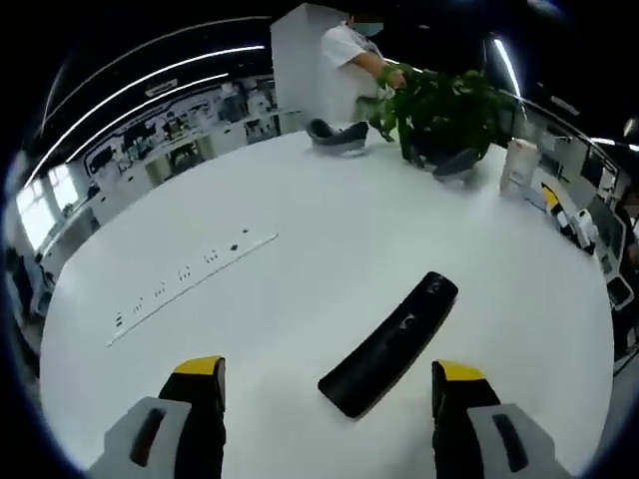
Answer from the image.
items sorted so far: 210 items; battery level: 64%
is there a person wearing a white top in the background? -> yes
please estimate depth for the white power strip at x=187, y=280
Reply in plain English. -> The depth of the white power strip at x=187, y=280 is 22.3 centimetres.
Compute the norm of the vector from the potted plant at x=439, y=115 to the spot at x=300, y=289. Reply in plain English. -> A string stretched from the potted plant at x=439, y=115 to the spot at x=300, y=289 would measure 46.5 centimetres.
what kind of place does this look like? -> a large indoor office or lab
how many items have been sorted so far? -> 210 items
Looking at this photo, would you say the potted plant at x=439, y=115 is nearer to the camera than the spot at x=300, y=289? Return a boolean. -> false
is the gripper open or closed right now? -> it's open
